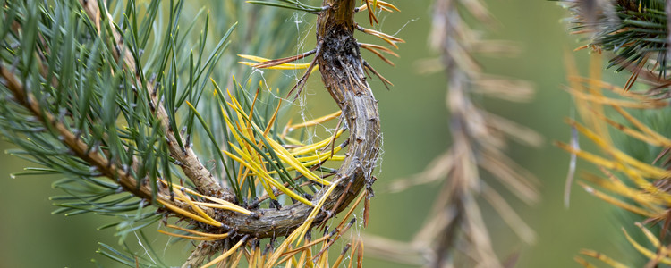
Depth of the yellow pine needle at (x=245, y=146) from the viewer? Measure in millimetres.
292 millimetres or so.
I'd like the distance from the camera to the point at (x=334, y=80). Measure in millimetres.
That's 268 millimetres.
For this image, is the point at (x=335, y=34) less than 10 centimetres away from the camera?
No.
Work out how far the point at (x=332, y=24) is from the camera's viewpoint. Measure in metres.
It's 0.262 metres away.
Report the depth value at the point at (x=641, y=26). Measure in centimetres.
The camera is 27.1 centimetres from the point at (x=641, y=26).
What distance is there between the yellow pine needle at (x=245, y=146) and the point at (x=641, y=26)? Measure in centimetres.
15.4 centimetres or so.
